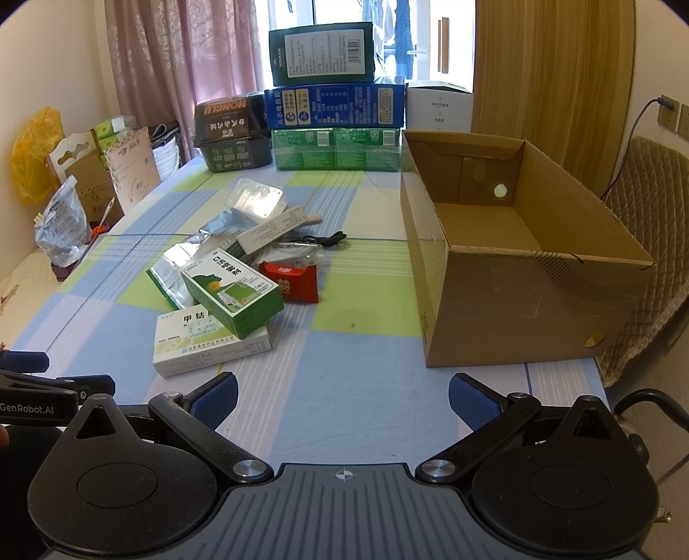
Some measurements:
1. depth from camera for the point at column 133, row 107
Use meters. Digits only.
1.401
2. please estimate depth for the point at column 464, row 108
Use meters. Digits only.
0.510
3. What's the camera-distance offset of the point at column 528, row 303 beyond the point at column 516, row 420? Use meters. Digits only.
0.149
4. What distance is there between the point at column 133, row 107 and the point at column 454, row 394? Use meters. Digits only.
2.212
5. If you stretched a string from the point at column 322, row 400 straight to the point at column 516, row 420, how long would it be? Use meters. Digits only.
0.211
